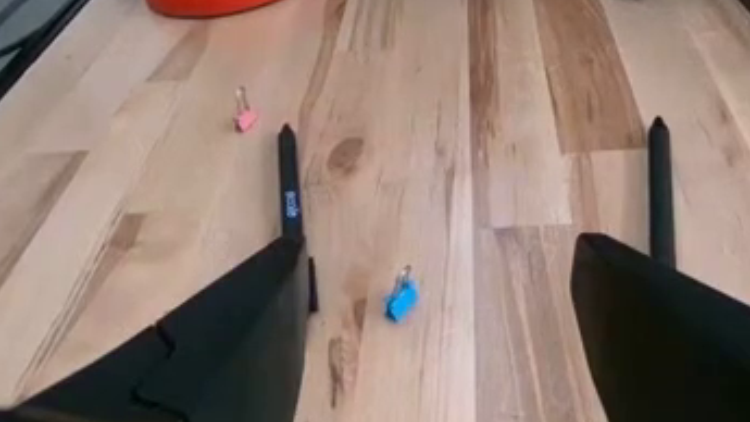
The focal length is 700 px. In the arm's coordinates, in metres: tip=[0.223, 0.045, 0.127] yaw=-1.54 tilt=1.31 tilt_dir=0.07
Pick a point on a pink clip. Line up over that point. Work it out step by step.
Pink clip: at (244, 114)
Spot straight below the gripper: below the picture
Offset right in the picture ≈ -0.118 m
Offset up in the picture ≈ 0.271 m
Picture right, in the arm's axes = (cos(yaw), sin(yaw)) = (cos(-1.54), sin(-1.54)) = (0.031, -1.000)
Picture up, in the arm's axes = (-sin(yaw), cos(yaw)) = (1.000, 0.031)
Move = offset right × picture right + offset up × picture up = -0.118 × (0.031, -1.000) + 0.271 × (1.000, 0.031) = (0.267, 0.126) m
New position = tip + move = (0.223, 0.045) + (0.267, 0.126) = (0.490, 0.171) m
Length of the move = √(0.267² + 0.126²) = 0.295 m
Lined up to begin with (within 0.02 m)? 0.295 ≥ 0.02, so no
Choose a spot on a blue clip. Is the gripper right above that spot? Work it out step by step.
Blue clip: at (401, 296)
Spot straight below the gripper: below the picture
Offset right in the picture ≈ -0.026 m
Offset up in the picture ≈ 0.120 m
Picture right, in the arm's axes = (cos(yaw), sin(yaw)) = (cos(-1.54), sin(-1.54)) = (0.031, -1.000)
Picture up, in the arm's axes = (-sin(yaw), cos(yaw)) = (1.000, 0.031)
Move = offset right × picture right + offset up × picture up = -0.026 × (0.031, -1.000) + 0.120 × (1.000, 0.031) = (0.119, 0.030) m
New position = tip + move = (0.223, 0.045) + (0.119, 0.030) = (0.342, 0.075) m
Length of the move = √(0.119² + 0.030²) = 0.123 m
Lined up (within 0.02 m)? 0.123 ≥ 0.02, so no
